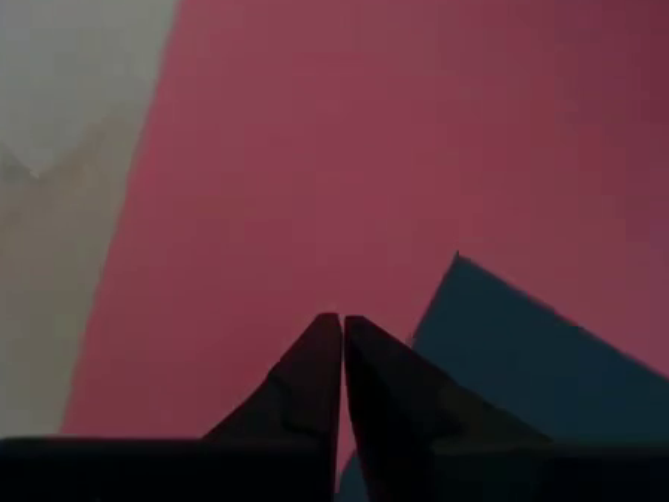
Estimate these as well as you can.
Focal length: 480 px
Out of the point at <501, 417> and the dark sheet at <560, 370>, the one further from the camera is the dark sheet at <560, 370>.
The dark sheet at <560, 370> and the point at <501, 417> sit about 4.4 inches from each other.
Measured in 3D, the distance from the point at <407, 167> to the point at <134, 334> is 3.8 inches.
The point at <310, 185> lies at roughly 5.9 inches from the camera.
